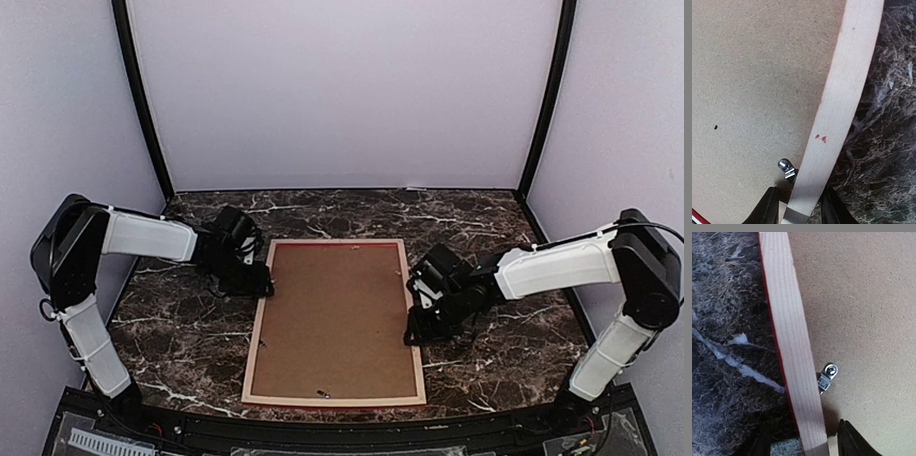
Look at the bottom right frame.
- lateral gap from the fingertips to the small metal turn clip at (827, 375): 1.4 cm right
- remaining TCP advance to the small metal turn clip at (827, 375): 1.8 cm
